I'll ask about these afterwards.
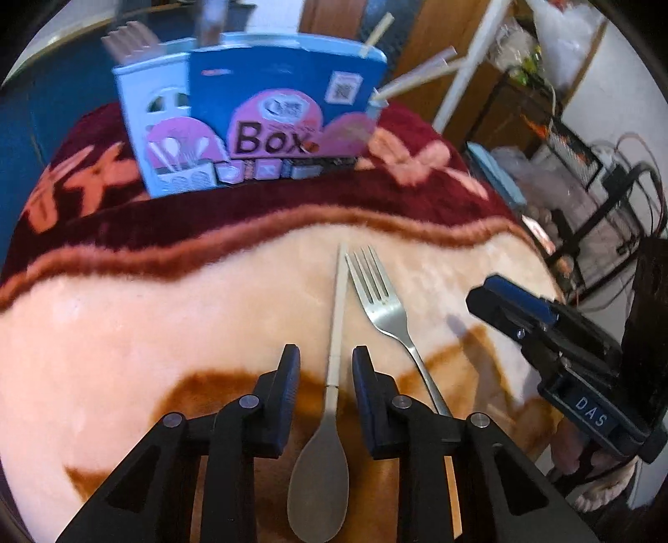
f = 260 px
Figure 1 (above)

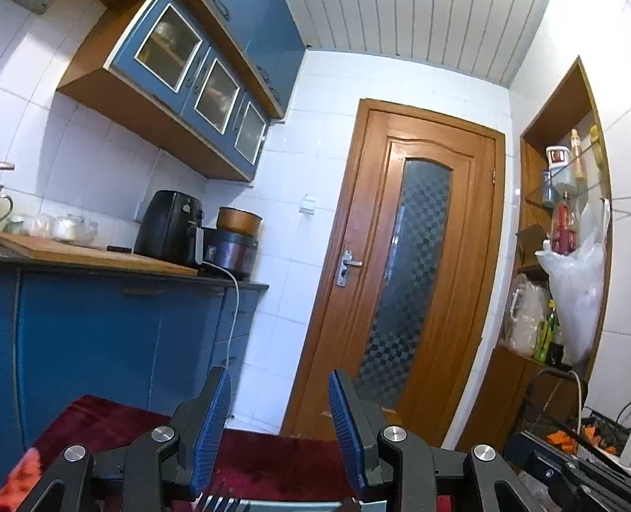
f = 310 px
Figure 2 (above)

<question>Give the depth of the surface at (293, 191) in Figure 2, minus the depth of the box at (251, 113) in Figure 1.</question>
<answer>148.7 cm.</answer>
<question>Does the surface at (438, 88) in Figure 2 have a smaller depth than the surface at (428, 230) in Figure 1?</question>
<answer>No.</answer>
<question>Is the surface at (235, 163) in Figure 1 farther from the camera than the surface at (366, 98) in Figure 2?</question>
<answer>No.</answer>
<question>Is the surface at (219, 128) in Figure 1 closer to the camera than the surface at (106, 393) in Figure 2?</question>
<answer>Yes.</answer>
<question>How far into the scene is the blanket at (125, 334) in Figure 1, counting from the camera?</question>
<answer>Approximately 10.8 cm.</answer>
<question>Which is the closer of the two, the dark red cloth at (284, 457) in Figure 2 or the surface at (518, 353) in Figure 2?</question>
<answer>The dark red cloth at (284, 457) in Figure 2.</answer>
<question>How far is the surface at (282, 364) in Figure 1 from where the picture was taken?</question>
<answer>Approximately 10.2 cm.</answer>
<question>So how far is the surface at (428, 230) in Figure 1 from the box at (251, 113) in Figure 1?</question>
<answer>Approximately 15.6 cm.</answer>
